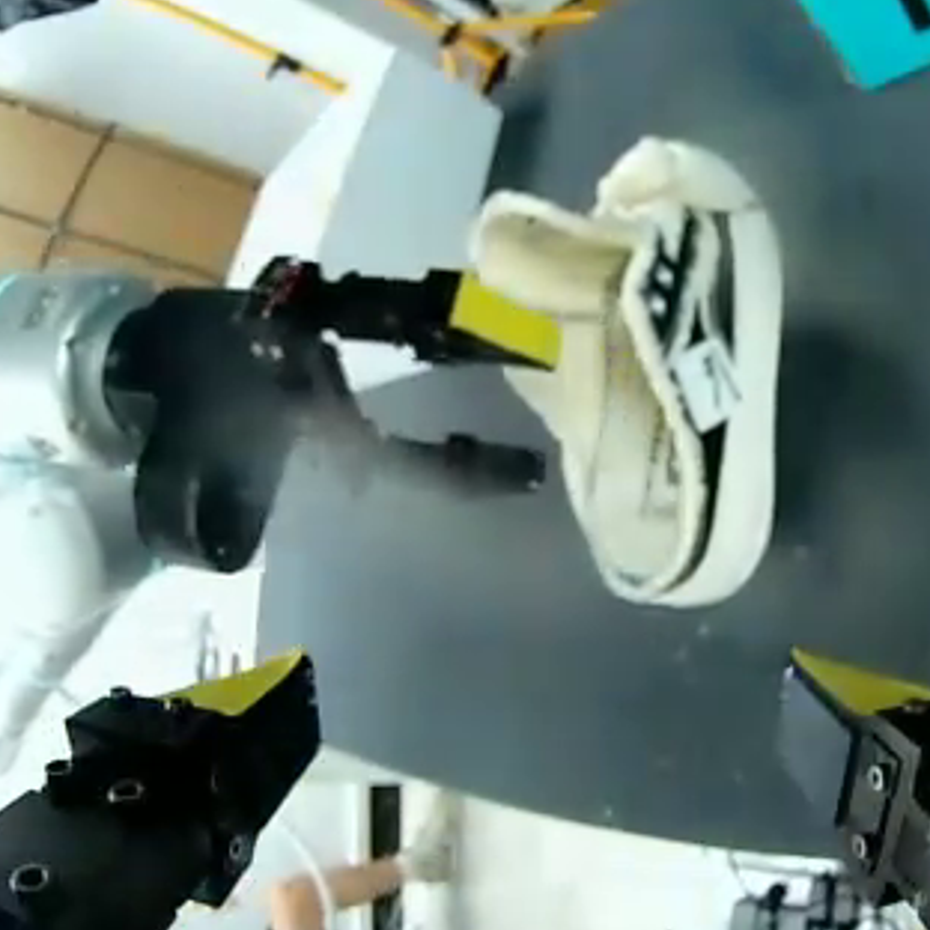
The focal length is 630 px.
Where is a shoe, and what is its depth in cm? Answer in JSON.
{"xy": [672, 409], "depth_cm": 24.9}
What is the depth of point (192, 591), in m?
1.38
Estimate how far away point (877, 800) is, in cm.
6.3
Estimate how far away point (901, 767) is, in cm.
6.0
